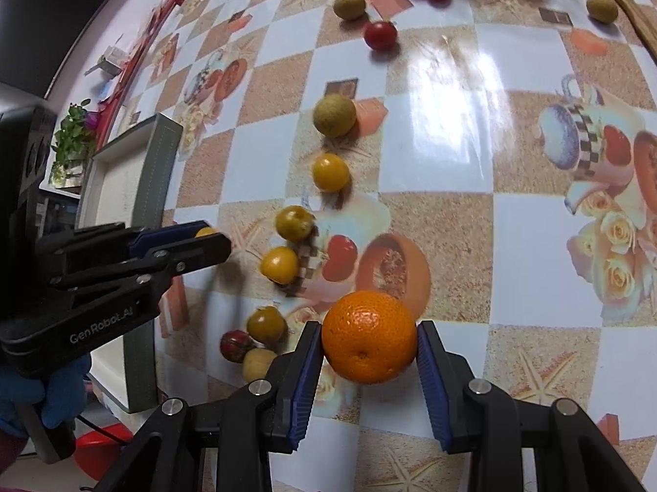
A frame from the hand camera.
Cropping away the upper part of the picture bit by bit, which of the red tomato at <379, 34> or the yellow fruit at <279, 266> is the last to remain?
The yellow fruit

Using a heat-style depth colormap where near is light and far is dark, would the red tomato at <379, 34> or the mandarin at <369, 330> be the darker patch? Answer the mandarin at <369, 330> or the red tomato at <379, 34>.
The red tomato

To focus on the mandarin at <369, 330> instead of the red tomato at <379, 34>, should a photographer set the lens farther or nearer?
Nearer

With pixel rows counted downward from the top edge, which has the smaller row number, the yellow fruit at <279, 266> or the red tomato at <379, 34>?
The red tomato

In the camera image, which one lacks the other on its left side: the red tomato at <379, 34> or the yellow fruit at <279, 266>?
The yellow fruit

